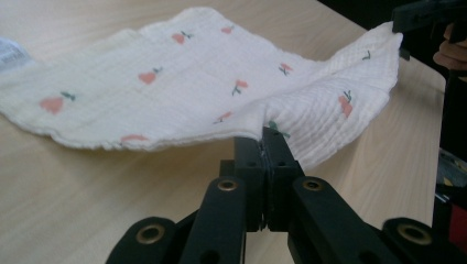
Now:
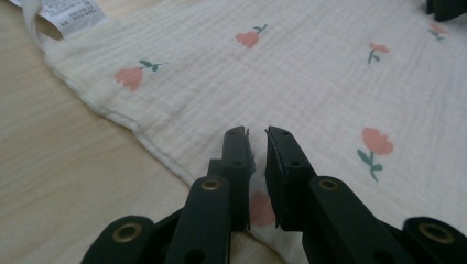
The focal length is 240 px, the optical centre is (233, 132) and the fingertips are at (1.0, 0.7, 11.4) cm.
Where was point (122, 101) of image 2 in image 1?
[45, 121]
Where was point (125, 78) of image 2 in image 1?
[47, 105]
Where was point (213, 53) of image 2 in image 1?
[120, 87]
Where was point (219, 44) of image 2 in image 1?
[125, 81]
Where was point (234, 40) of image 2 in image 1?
[137, 78]
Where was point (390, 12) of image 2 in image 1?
[255, 59]
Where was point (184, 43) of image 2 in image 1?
[98, 80]
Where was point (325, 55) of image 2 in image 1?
[203, 89]
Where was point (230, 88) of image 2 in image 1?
[131, 111]
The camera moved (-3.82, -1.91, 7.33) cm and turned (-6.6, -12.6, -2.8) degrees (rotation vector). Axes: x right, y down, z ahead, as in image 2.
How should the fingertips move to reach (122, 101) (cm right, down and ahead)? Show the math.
Match in image 1: (45, 121)
Lens distortion: small
Corrected for the turn = (45, 121) rotated by (6.6, 12.6, 2.8) degrees = (118, 89)
Shift in y = 89 - 101 = -12 px
Pixels from centre = 89 - 132 = -43 px
Depth = (focal length * move down - pixels from centre * move ahead) / shift = (240 * (-1.91) - (-43) * 7.33) / (-12) = (-458.4 - (-315.19)) / (-12) = -143.21 / (-12) = 11.9 cm
Right of the camera = (x - centre x) * depth / focal length = (122 - 233) * 11.9 / 240 = -5.5 cm
Down from the camera = (y - centre y) * depth / focal length = (101 - 132) * 11.9 / 240 = -1.5 cm
Offset = (right, down, depth) - fingertips = (-5.5, -1.5, 11.9) - (1.0, 0.7, 11.4) = (-6.5, -2.2, 0.5) cm
Between the fingers? no
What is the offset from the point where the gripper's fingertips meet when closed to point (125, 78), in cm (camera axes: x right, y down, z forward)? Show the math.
Match in image 1: (47, 105)
Lens distortion: small
Corrected for the turn = (47, 105) rotated by (6.6, 12.6, 2.8) degrees = (119, 75)
Shift in x = 119 - 125 = -6 px, too small to triangulate
Depth: about 13.2 cm
Right of the camera = (x - centre x) * depth / focal length = (125 - 233) * 13.2 / 240 = -5.9 cm
Down from the camera = (y - centre y) * depth / focal length = (78 - 132) * 13.2 / 240 = -3.0 cm
Offset = (right, down, depth) - fingertips = (-5.9, -3.0, 13.2) - (1.0, 0.7, 11.4) = (-6.9, -3.7, 1.8) cm
Between the fingers? no
